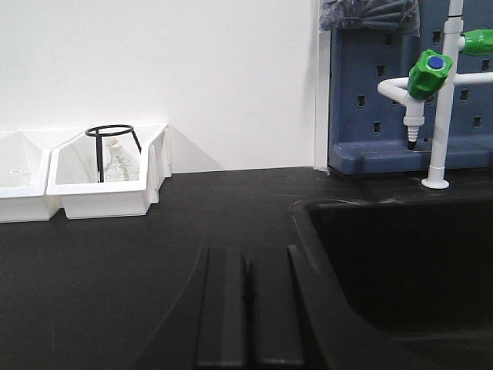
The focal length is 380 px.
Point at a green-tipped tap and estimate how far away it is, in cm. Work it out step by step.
Pixel: (428, 75)
Endpoints: (413, 67), (443, 83)
Apparent span = √((443 - 413)² + (83 - 67)²) = 34 px
Real span ≈ 3.8 cm
Distance = focal length × real span / apparent span = 380 × 3.8 / 34 = 42.5 cm
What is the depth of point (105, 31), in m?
0.735
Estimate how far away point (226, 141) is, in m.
0.812
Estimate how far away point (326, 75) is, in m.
0.758
